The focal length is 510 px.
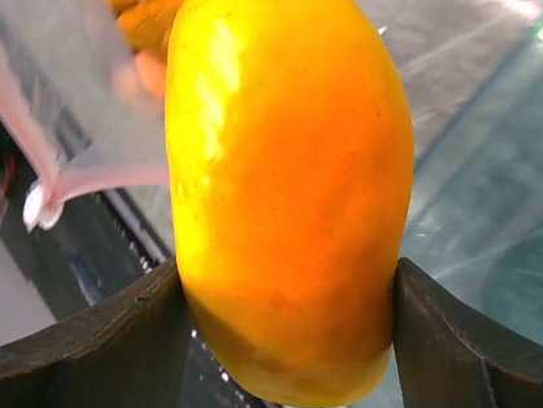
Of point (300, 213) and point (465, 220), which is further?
point (465, 220)

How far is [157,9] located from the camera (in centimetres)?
29.2

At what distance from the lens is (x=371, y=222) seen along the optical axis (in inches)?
4.40

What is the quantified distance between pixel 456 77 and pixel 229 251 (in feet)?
0.626

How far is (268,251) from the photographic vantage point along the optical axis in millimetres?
110

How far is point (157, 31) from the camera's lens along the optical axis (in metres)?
0.293

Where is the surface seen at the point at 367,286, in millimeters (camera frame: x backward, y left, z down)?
(-117, -23, 19)

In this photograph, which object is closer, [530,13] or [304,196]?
[304,196]

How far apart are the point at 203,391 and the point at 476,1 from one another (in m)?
0.301

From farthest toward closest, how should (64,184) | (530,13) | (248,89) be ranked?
(530,13), (64,184), (248,89)

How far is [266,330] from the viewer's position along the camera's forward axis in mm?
117

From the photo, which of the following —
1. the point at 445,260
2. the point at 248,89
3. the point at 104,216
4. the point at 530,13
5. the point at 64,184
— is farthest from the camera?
the point at 104,216

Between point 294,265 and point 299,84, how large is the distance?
0.039 meters

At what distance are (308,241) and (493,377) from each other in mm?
53

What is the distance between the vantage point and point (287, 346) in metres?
0.119

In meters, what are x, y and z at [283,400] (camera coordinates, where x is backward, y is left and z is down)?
(-0.136, -0.003, 0.053)

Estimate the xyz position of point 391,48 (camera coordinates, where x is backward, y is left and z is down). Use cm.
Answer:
(-27.1, -6.6, -8.5)

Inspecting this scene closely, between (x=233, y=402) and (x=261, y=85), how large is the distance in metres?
0.293

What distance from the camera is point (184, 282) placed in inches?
4.88

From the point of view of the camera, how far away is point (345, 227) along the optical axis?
0.360 ft

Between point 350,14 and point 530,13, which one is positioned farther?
point 530,13

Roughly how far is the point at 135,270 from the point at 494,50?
29.3 centimetres

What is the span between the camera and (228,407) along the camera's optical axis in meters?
0.348
